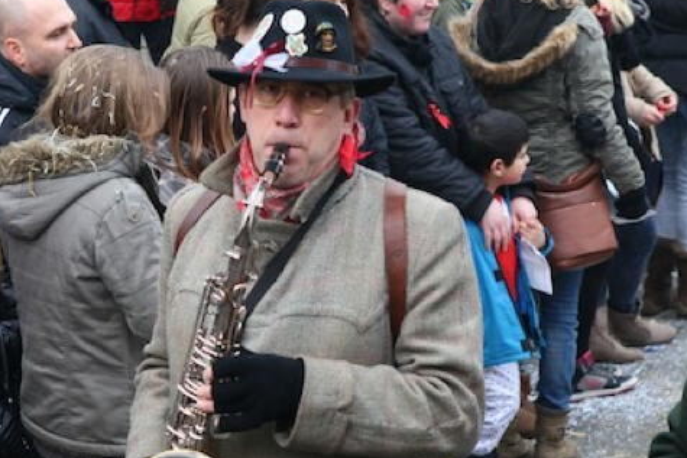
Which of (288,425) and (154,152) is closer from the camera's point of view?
(288,425)

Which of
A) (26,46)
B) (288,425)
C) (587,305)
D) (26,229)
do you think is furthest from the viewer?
(587,305)

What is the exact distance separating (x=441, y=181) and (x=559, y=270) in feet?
3.46

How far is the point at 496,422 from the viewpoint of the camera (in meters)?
7.17

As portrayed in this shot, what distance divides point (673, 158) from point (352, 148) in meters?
5.81

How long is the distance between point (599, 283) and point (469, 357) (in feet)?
14.8

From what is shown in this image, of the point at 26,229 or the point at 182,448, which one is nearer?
the point at 182,448

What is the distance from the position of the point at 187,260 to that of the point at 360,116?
275 centimetres

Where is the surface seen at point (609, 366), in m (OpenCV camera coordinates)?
(1.31, 0.68, 9.28)

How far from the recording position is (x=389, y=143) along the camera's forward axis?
7.11 m

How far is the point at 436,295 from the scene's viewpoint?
403 cm

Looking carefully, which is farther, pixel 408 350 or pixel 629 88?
pixel 629 88

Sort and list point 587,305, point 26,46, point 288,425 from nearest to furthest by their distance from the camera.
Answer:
point 288,425 → point 26,46 → point 587,305

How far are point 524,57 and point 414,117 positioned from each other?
93 centimetres

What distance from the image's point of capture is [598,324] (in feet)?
31.0

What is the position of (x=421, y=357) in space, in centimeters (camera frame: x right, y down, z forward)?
(17, 27, 400)

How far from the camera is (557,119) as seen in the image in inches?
316

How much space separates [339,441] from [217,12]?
367 cm

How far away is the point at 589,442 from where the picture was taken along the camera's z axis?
8243 millimetres

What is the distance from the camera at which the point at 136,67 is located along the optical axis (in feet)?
18.0

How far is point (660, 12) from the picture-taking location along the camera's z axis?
32.0ft

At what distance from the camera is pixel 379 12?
23.9ft

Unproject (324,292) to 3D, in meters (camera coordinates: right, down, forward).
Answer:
(-0.04, 0.14, 4.02)
